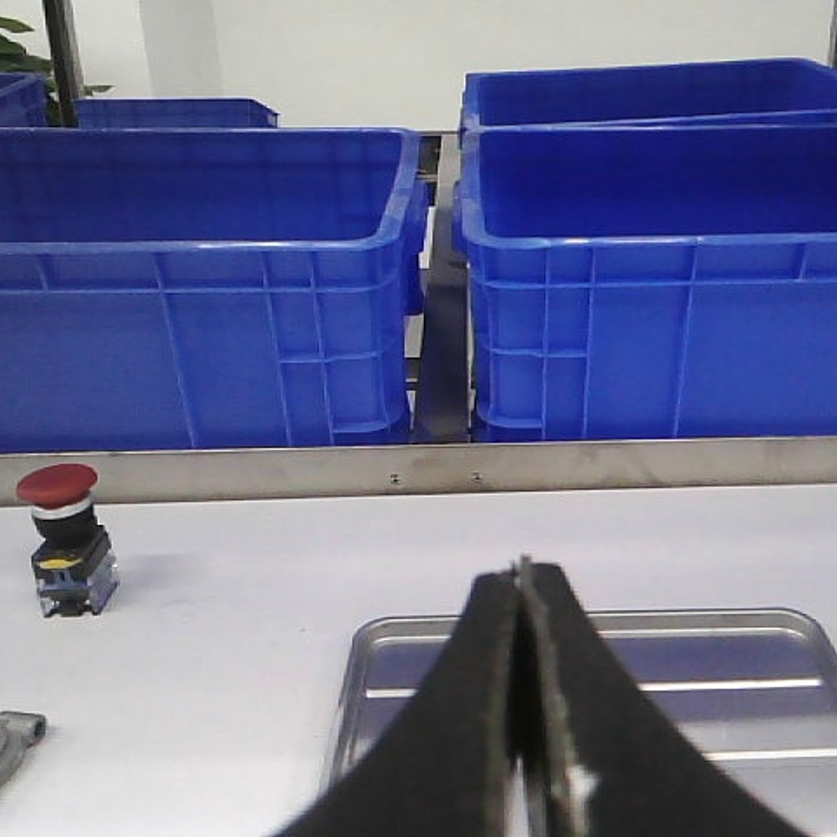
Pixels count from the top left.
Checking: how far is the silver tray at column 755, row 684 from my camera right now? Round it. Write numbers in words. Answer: Forty centimetres.
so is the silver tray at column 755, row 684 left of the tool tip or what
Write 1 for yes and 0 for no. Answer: 0
